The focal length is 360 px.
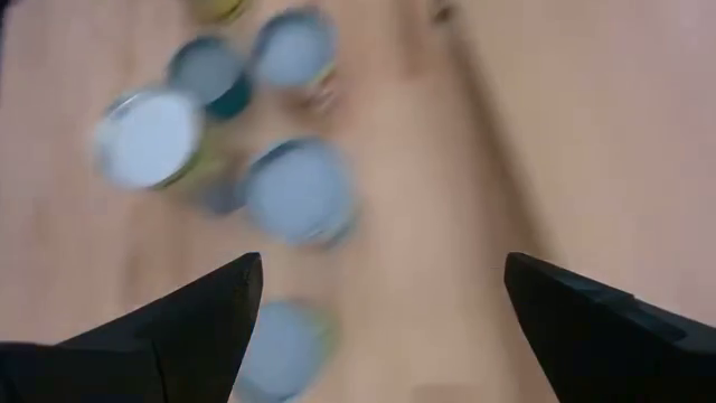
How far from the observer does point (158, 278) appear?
0.30 meters

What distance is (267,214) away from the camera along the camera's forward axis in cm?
21.3

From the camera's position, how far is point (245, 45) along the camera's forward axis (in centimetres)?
33.5

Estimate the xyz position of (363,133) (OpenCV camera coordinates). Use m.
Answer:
(0.006, -0.059, 0.304)

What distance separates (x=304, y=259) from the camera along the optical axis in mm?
288

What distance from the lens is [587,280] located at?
0.276 ft

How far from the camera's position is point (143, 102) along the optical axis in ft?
0.73

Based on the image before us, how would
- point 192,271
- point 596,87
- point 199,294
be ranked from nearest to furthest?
point 199,294, point 596,87, point 192,271

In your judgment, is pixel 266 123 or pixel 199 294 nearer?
pixel 199 294

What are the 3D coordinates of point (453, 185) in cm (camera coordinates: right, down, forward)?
(7.7, -1.5, 28.5)

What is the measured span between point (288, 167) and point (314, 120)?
10.5cm

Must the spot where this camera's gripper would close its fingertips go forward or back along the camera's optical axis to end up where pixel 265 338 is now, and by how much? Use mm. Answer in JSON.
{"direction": "forward", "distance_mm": 115}

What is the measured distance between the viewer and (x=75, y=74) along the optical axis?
352mm

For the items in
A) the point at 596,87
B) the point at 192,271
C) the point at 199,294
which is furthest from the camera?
the point at 192,271

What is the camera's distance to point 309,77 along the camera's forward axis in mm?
260

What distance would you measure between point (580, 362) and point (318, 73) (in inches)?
9.18

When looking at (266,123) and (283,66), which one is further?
(266,123)

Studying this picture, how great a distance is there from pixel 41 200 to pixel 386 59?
33.6 centimetres

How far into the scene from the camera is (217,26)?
1.127 ft

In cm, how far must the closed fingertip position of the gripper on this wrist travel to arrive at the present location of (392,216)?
17.9

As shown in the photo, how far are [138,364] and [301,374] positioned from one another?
182mm

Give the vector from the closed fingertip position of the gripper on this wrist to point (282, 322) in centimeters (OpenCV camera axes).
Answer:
(-5.6, 5.5, 11.6)

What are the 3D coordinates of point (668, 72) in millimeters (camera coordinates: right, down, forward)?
(206, -87, 236)

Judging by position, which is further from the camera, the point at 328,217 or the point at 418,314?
the point at 418,314

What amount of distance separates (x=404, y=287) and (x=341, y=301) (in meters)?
0.05

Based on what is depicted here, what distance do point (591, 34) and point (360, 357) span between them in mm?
282

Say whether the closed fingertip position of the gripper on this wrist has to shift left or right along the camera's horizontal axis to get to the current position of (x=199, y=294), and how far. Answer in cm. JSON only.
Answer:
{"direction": "left", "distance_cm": 4.3}
